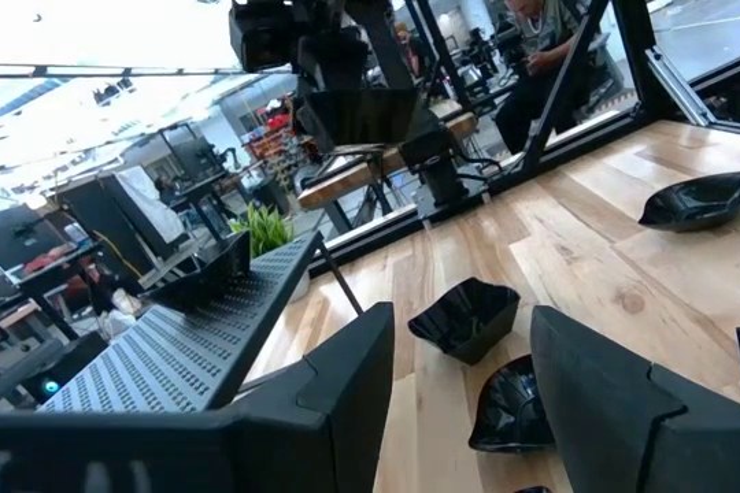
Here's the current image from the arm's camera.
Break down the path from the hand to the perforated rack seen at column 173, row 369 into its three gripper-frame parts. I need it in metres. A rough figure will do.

Left 0.20 m, then down 0.14 m, then forward 0.18 m.

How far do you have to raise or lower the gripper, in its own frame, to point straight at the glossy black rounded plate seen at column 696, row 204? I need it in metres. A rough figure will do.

Down 0.05 m.

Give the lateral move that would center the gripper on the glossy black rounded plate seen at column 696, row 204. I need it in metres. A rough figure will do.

Right 0.24 m.

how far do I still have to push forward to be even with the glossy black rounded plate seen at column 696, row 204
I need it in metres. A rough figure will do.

0.31 m.

